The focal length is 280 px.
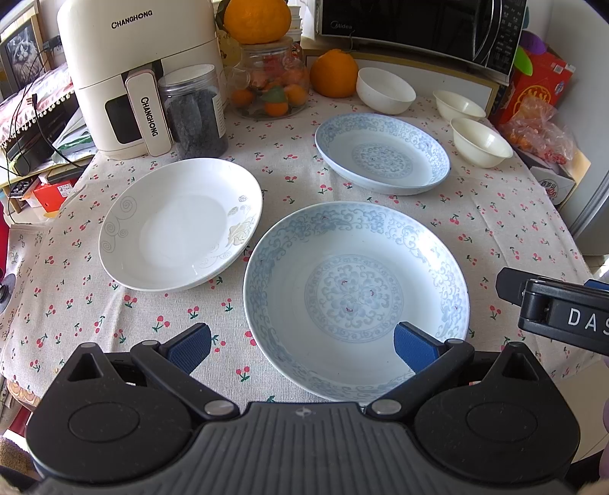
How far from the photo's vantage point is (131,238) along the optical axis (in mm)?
259

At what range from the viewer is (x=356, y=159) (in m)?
0.337

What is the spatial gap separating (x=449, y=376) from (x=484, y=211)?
1.028 ft

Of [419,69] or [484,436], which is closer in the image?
[484,436]

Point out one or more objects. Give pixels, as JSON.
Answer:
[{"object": "white round bowl", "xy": [385, 90]}]

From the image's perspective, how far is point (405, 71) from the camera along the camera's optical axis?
49.0 cm

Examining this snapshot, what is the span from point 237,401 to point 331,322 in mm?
92

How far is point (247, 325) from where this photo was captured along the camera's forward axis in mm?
216

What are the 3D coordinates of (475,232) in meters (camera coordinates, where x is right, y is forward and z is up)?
(0.200, 0.282, 0.030)

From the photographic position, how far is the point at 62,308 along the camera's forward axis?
0.702 ft

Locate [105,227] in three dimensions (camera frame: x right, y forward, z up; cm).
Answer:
(-20.5, 24.2, 3.2)

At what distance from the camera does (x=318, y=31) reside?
40.3 cm

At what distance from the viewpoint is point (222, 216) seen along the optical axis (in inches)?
10.94

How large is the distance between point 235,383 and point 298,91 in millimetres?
418

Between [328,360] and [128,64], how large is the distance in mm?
395

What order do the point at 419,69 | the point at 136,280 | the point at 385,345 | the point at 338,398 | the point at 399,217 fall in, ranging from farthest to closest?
the point at 419,69 → the point at 399,217 → the point at 136,280 → the point at 385,345 → the point at 338,398

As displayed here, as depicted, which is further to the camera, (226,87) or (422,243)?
(226,87)

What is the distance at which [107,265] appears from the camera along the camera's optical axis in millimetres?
217
